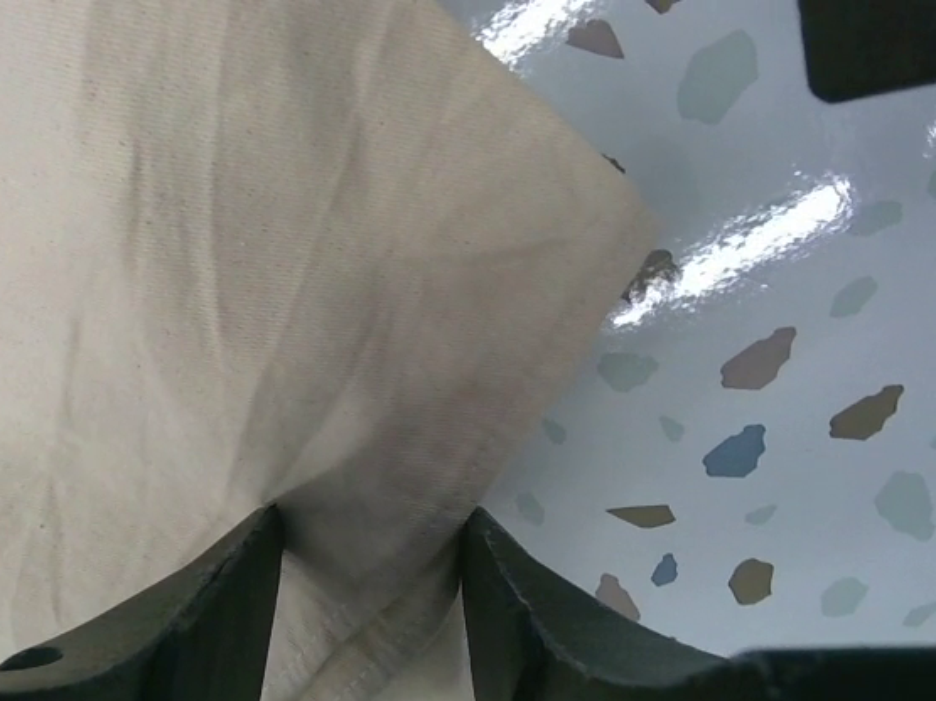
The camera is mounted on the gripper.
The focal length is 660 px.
(1) Ignoring left-right and up-down, how far ahead of the fingers along the gripper's pointing direction is the wrap at [194, 253]? (in centimeters)
Solution: 4.8 cm.
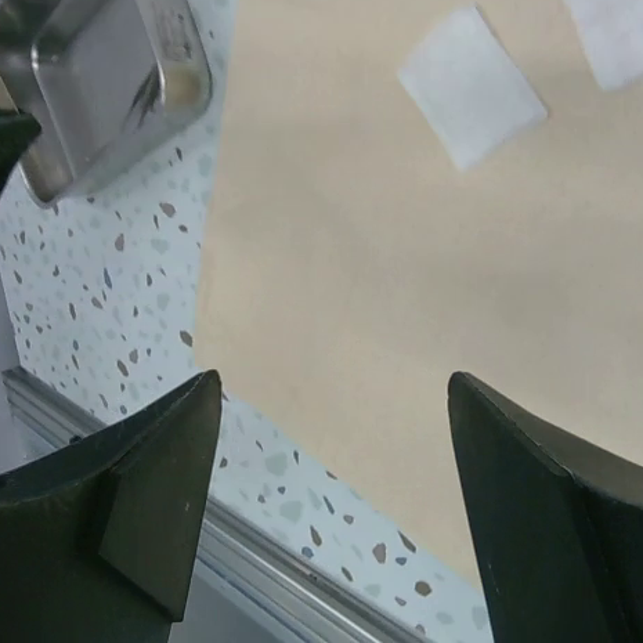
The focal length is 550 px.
(2) Ignoring left-right and up-down, how far ahead of the fingers along the gripper's pointing direction is the white gauze square? (in centimeters)
Solution: 17.0 cm.
